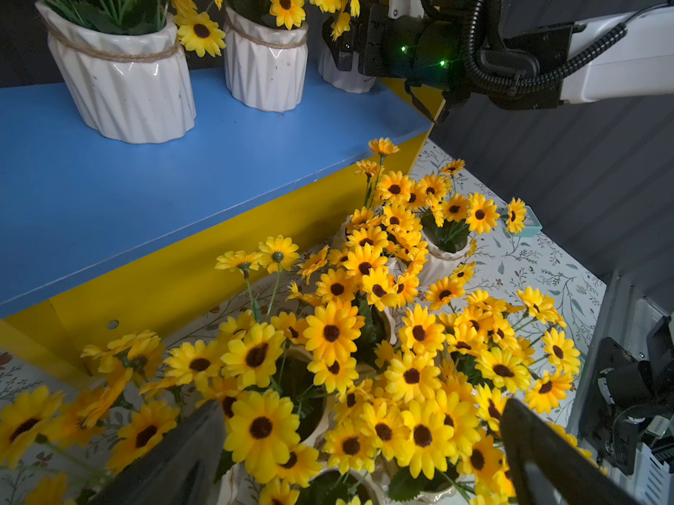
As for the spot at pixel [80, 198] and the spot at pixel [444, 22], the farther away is the spot at pixel [444, 22].
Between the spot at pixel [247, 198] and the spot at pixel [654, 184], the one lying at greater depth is the spot at pixel [654, 184].
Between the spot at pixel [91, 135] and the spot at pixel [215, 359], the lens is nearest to the spot at pixel [215, 359].
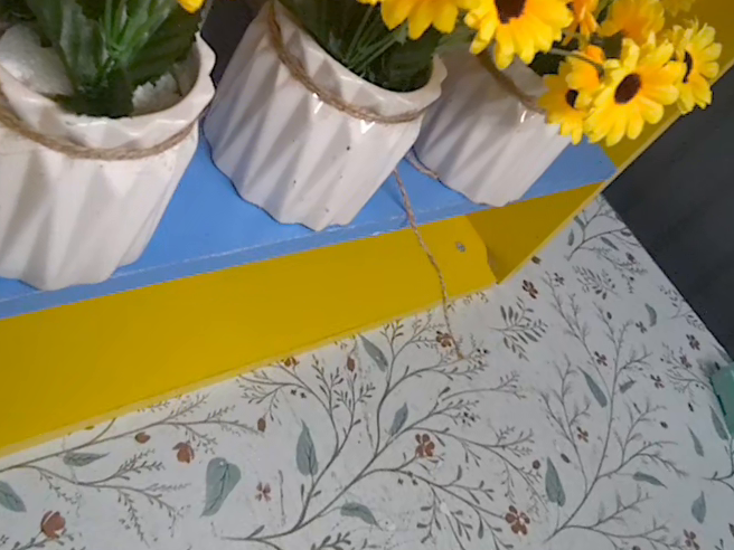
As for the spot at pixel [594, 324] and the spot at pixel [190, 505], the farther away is the spot at pixel [594, 324].
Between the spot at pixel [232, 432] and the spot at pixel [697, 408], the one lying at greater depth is the spot at pixel [697, 408].
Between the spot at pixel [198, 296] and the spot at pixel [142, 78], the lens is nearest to the spot at pixel [142, 78].
